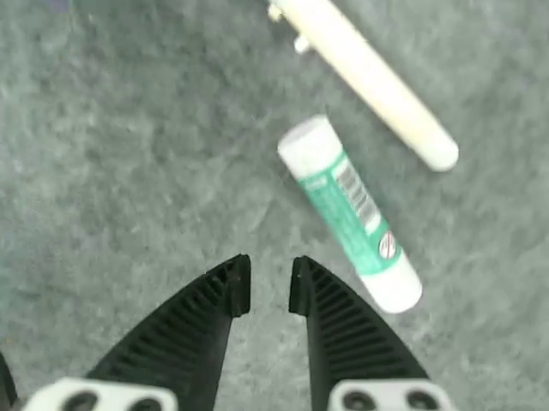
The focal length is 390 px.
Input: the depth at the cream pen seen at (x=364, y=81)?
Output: roughly 12.9 cm
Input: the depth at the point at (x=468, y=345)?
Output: roughly 18.3 cm
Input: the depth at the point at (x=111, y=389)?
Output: roughly 7.2 cm
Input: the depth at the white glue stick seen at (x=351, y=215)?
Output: roughly 13.9 cm
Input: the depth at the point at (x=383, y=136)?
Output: roughly 14.4 cm
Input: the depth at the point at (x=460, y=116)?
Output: roughly 14.1 cm
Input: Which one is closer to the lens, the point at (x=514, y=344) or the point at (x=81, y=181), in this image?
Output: the point at (x=81, y=181)
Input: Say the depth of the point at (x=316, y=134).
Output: roughly 13.1 cm
